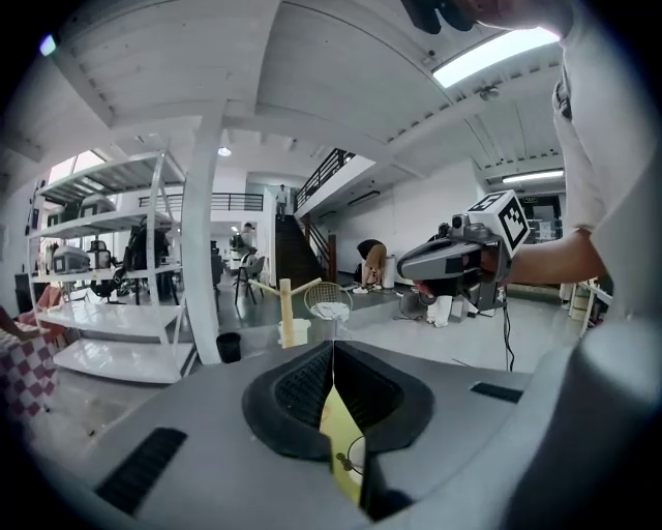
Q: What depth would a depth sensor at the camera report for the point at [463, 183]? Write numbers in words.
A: Two hundred nine centimetres
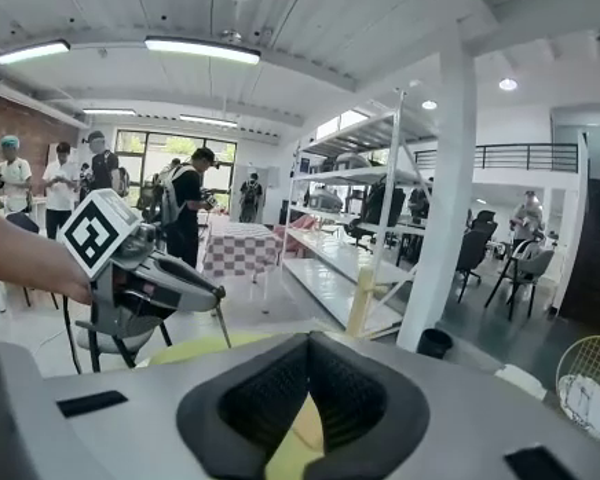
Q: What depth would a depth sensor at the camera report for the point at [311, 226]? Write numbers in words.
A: Three hundred fifty-four centimetres
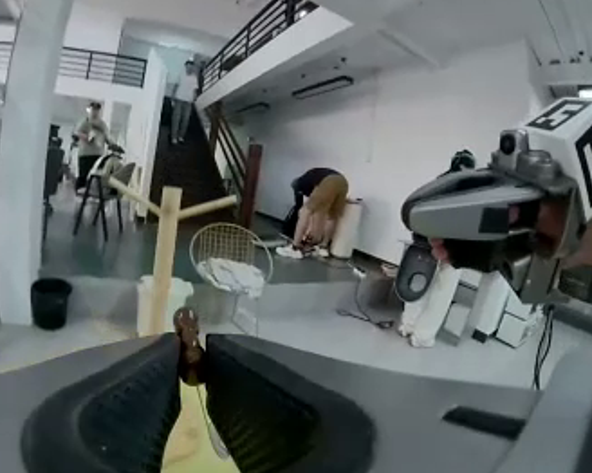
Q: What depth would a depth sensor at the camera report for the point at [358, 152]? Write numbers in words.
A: Three hundred eighty-four centimetres
